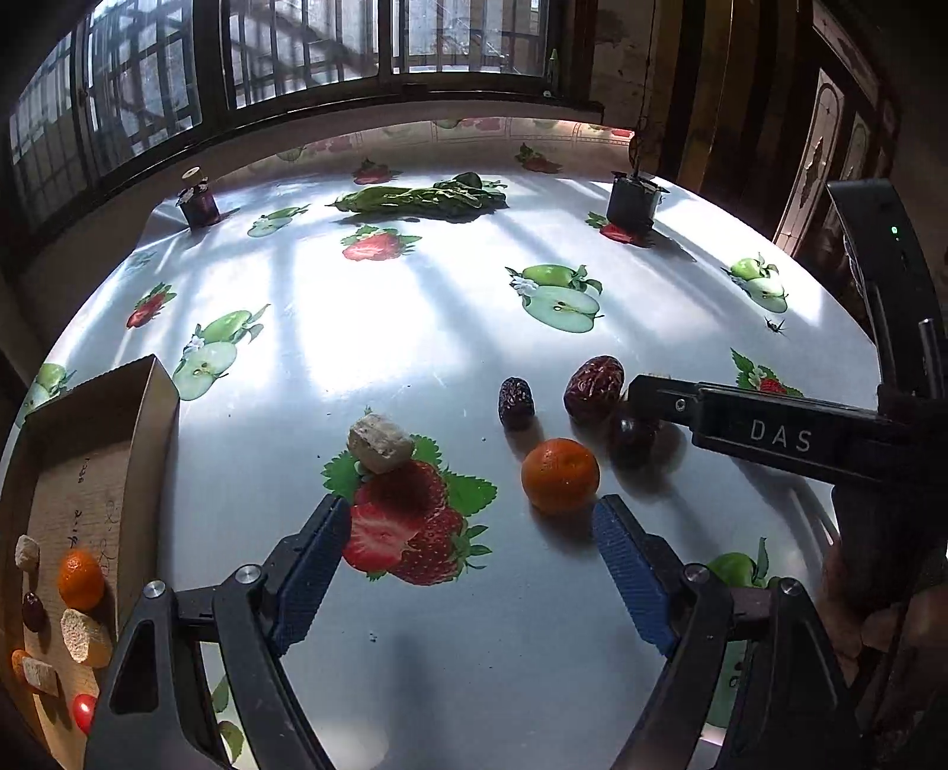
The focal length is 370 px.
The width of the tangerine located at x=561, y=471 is 3.2 centimeters.
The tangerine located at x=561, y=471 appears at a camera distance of 14.0 centimeters.
